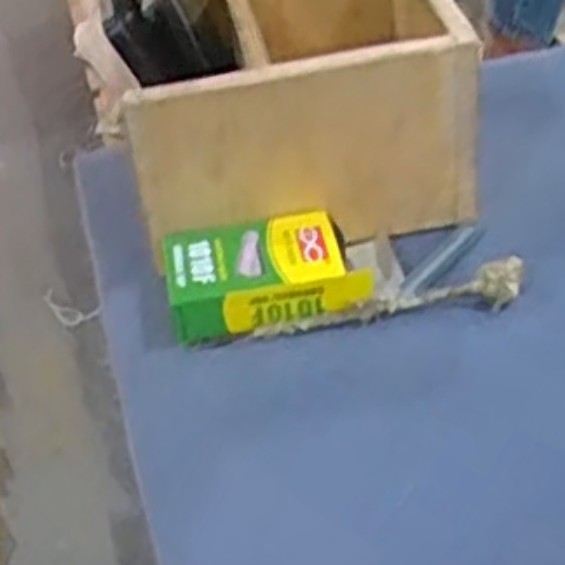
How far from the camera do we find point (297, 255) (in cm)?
68.0

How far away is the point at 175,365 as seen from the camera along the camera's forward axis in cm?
66.2

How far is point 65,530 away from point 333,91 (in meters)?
1.095

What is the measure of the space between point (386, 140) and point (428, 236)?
2.83 inches

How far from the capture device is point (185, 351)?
669 mm

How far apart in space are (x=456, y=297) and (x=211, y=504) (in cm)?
21.3

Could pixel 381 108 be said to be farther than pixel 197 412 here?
Yes

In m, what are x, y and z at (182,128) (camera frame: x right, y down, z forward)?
(-0.061, -0.092, 0.660)

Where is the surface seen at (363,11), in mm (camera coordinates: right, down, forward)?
(60, -200, 825)

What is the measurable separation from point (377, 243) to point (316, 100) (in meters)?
0.108

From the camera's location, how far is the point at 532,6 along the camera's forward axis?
1606mm

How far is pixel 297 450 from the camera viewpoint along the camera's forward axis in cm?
58.9

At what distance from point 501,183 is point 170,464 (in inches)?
12.59

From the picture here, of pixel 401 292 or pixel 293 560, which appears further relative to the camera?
pixel 401 292

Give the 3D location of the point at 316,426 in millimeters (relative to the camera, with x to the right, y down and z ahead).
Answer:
(19, 82, 601)

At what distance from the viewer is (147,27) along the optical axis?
0.741 meters

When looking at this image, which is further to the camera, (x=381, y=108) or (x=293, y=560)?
(x=381, y=108)

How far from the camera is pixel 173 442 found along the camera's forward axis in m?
0.601

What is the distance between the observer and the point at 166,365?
2.177 ft

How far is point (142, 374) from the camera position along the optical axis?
2.161ft

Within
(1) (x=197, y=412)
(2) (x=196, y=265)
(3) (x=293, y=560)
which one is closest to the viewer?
(3) (x=293, y=560)

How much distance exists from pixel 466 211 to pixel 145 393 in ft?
0.831

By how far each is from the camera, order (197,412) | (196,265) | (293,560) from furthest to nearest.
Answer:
1. (196,265)
2. (197,412)
3. (293,560)
